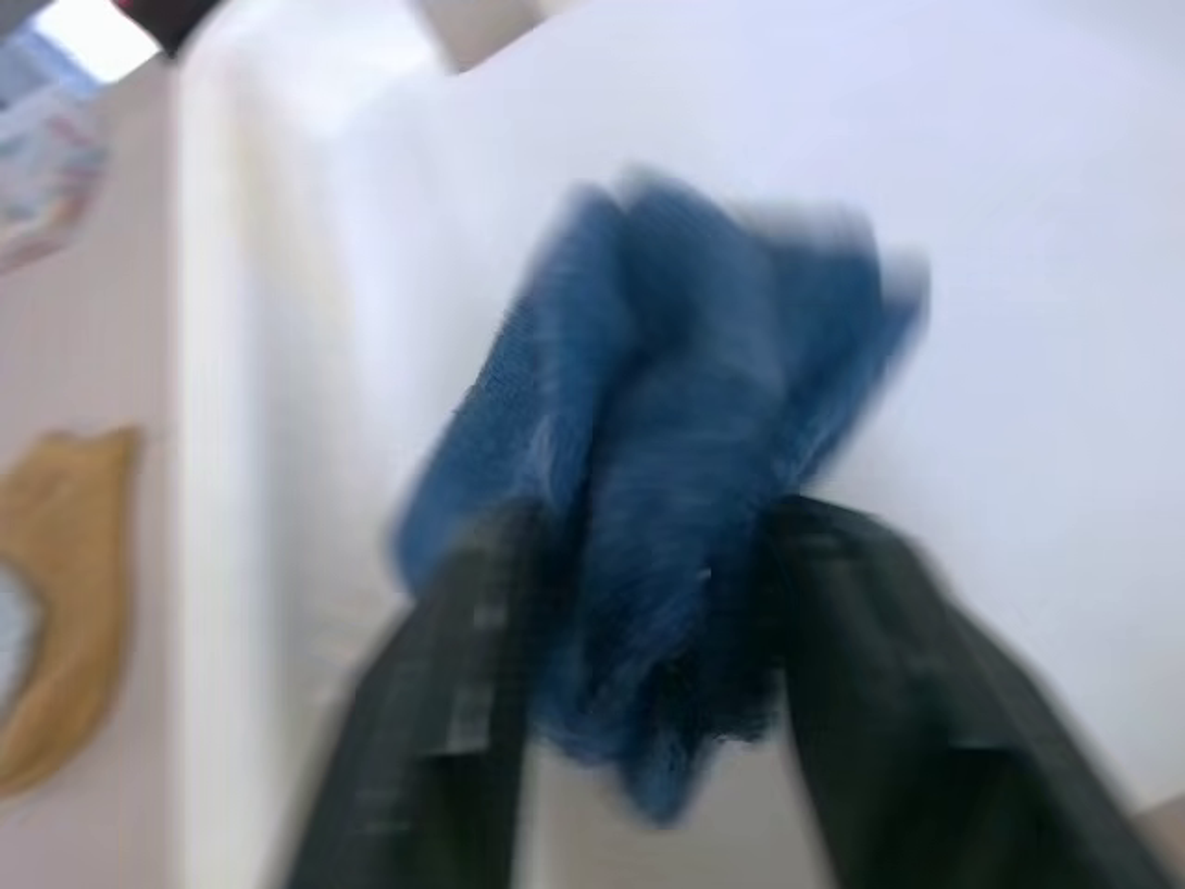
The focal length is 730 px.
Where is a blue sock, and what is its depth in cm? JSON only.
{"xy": [665, 484], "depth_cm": 8.3}
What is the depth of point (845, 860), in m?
0.070
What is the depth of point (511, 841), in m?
0.068
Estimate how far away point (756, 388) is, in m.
0.087
